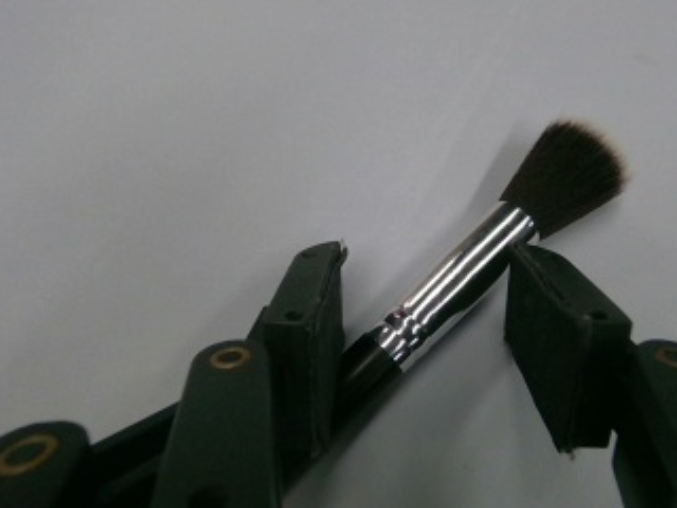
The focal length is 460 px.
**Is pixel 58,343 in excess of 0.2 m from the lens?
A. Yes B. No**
B.

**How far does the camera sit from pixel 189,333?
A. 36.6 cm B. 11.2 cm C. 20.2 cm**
B.

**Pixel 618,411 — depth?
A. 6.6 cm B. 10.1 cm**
A.

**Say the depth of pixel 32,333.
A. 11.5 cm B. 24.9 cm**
A.

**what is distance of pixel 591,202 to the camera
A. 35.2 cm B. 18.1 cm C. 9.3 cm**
C.

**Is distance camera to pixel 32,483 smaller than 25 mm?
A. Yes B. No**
B.

